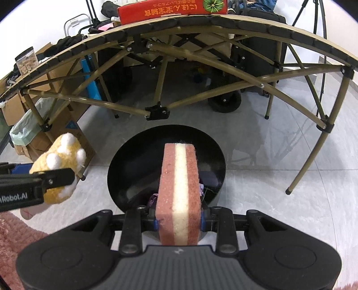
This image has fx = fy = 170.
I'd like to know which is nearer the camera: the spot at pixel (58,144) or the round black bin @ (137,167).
the spot at pixel (58,144)

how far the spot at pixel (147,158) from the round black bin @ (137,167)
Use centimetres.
around 3.3 centimetres

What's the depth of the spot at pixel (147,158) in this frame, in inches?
around 15.9 inches

